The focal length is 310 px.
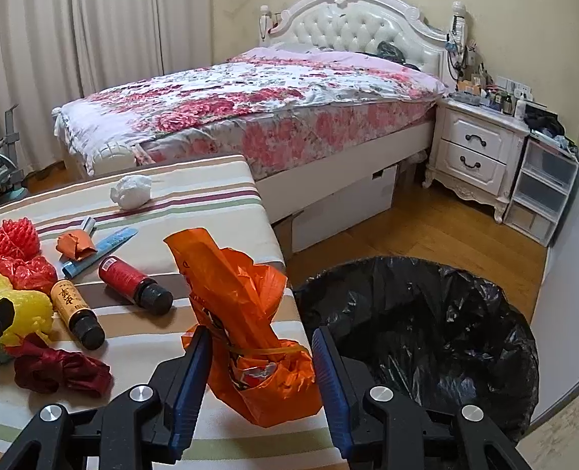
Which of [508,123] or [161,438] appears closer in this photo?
[161,438]

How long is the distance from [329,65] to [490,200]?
1.196 m

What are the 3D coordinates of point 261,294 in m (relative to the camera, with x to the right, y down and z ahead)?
(-0.010, 0.022, 0.114)

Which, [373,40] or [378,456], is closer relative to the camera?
[378,456]

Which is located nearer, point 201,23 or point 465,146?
point 465,146

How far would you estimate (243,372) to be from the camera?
0.339 feet

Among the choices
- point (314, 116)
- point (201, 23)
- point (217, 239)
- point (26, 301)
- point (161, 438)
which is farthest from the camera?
point (201, 23)

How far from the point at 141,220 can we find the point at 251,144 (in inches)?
21.34

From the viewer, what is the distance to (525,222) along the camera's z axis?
1.364 m

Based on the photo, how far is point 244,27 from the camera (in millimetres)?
2695

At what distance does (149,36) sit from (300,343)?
10.281ft

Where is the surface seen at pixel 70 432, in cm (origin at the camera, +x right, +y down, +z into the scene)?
(-5.3, 4.8, 5.0)

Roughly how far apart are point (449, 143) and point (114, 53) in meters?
2.739

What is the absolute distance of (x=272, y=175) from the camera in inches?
35.65

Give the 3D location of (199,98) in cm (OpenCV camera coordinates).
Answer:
(-25.2, -40.5, 82.1)

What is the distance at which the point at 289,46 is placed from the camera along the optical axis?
2195 millimetres

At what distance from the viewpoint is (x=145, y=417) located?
61mm

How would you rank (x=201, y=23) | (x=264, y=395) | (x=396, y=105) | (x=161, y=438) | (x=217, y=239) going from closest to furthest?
(x=161, y=438), (x=264, y=395), (x=217, y=239), (x=396, y=105), (x=201, y=23)

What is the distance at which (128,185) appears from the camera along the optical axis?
306 millimetres

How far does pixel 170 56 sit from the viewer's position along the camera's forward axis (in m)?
2.535

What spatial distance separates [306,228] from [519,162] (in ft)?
3.977

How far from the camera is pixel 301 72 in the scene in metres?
1.427

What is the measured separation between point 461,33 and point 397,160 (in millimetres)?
1043
